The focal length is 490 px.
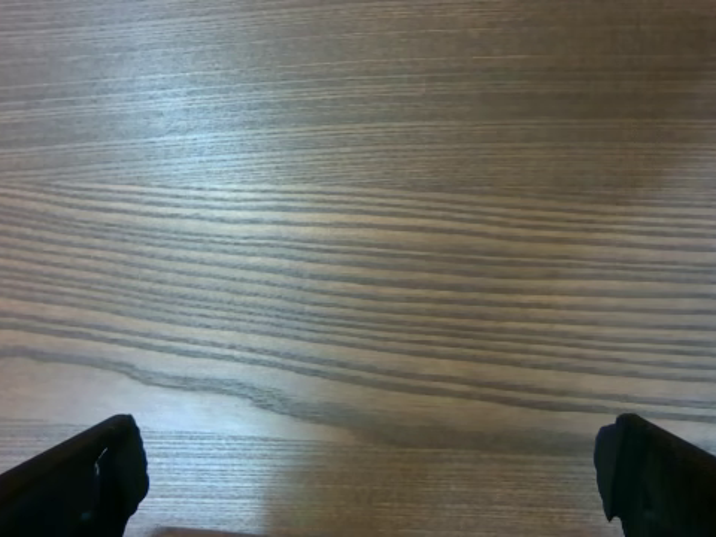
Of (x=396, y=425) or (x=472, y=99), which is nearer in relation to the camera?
(x=472, y=99)

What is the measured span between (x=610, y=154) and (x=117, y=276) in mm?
295

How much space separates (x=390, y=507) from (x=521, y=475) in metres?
0.080

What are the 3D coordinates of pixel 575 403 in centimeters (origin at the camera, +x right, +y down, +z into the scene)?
(12.3, 7.6, 26.8)

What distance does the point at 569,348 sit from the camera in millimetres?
266

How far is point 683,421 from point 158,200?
1.074ft

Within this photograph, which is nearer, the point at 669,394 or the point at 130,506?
the point at 130,506

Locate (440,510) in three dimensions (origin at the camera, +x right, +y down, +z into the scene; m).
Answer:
(0.050, 0.144, 0.284)

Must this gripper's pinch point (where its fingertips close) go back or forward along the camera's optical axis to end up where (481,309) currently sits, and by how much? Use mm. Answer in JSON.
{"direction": "forward", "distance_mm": 176}

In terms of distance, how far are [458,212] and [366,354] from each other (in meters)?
0.097

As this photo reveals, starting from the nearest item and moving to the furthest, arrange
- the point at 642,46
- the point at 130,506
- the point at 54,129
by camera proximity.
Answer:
the point at 130,506, the point at 642,46, the point at 54,129

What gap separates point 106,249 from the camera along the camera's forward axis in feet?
0.988

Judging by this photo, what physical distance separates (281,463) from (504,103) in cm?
24.7

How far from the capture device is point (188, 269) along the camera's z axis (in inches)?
11.59

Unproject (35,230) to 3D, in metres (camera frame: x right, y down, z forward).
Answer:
(-0.200, -0.024, 0.307)

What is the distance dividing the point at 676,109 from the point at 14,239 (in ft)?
1.291

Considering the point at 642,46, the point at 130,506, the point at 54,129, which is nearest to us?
the point at 130,506

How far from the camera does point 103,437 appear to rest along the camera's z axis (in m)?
0.085

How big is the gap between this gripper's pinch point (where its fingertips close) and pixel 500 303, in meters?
0.191

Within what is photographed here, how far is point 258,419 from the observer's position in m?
0.296

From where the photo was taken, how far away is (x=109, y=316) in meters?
0.304

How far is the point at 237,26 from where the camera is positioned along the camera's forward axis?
0.278m

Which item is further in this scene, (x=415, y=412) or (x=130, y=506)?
(x=415, y=412)

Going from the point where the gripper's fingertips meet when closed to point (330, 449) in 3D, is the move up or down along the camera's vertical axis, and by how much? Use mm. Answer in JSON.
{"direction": "down", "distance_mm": 75}

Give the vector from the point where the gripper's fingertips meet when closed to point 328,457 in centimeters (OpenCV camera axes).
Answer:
(-2.1, 8.0, 19.6)

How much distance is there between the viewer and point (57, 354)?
31.2cm

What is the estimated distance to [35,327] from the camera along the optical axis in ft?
1.025
